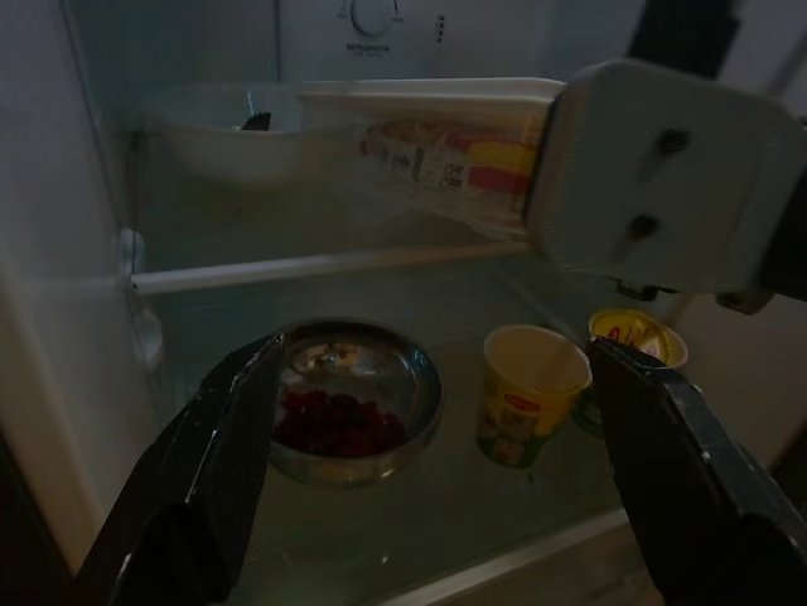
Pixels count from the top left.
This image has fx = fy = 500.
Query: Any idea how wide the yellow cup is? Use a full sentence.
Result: The true width of the yellow cup is 7.0 centimeters.
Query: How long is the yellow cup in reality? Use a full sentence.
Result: Taking its longest dimension, the yellow cup measures about 11.8 centimeters.
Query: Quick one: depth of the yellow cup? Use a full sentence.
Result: The yellow cup appears at a camera distance of 37.4 centimeters.
